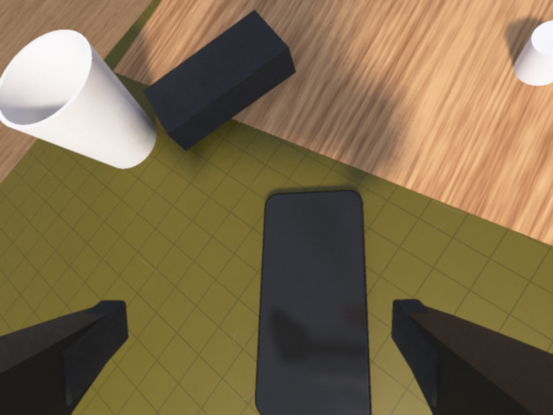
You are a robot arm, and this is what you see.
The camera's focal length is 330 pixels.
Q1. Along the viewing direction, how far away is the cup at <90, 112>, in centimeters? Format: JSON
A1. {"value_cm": 22.3}

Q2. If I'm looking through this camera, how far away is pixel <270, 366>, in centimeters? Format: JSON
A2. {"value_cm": 20.9}

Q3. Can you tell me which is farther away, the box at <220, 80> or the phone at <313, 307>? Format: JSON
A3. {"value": "box"}

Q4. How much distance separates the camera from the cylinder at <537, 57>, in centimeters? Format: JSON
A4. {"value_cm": 20.9}

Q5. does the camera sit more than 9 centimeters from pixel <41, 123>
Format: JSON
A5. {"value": true}

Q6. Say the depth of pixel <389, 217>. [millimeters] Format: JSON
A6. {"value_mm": 226}

